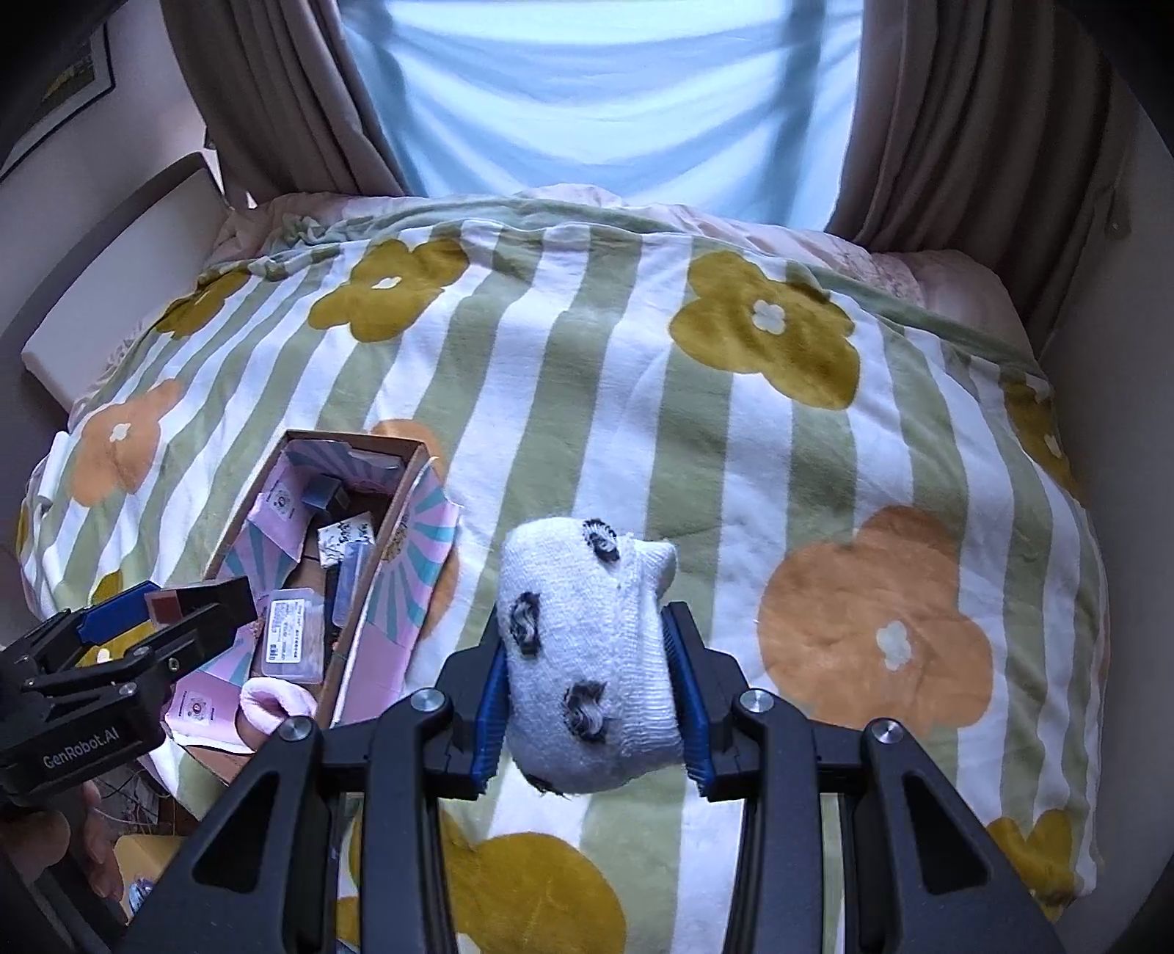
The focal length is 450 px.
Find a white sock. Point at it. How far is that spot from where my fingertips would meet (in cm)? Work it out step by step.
Where the fingertips would meet: pixel (591, 625), depth ≈ 12.9 cm
White sock: pixel (593, 713), depth ≈ 8.2 cm
Ahead = object depth - fingertip depth = 8.2 - 12.9 = -4.7 cm
Right of the fingertips ≈ 0.0 cm
Down from the fingertips ≈ 0.6 cm
Straight-line distance = √(ahead² + right² + down²) = √((-4.7)² + 0.0² + 0.6²) = 4.7 cm
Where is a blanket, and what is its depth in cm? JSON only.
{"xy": [853, 472], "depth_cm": 39.2}
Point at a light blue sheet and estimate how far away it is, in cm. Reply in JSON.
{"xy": [756, 130], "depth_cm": 65.5}
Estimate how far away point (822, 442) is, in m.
0.408
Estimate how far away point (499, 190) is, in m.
0.907
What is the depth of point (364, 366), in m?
0.518
